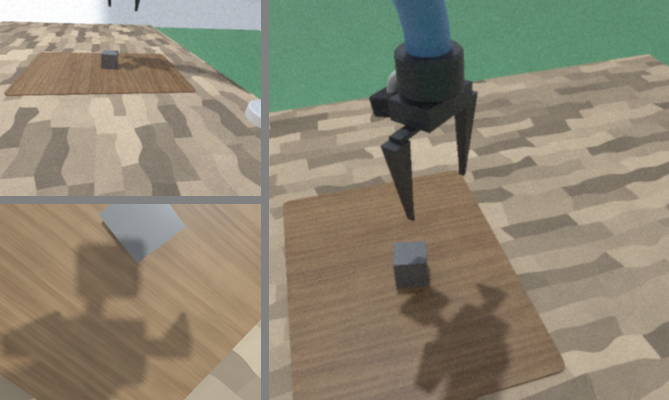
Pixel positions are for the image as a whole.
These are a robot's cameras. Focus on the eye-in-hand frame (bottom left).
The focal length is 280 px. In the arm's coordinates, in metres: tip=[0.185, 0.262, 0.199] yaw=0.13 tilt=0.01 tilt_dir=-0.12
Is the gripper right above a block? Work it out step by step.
Block: at (142, 219)
Spot straight below the gripper: (150, 275)
Gap right in the image ≈ -0.004 m
Gap up in the image ≈ 0.051 m
Image right, in the arm's axes = (cos(yaw), sin(yaw)) = (cos(0.13), sin(0.13)) = (0.992, 0.130)
Image up, in the arm's axes = (-sin(yaw), cos(yaw)) = (-0.130, 0.992)
Move = gap right × image right + gap up × image up = -0.004 × (0.992, 0.130) + 0.051 × (-0.130, 0.992) = (-0.011, 0.050) m
Target = tip + move = (0.185, 0.262) + (-0.011, 0.050) = (0.174, 0.312) m
Distance to move = √((-0.011)² + 0.050²) = 0.051 m
Lined up (within 0.02 m)? 0.051 ≥ 0.02, so no
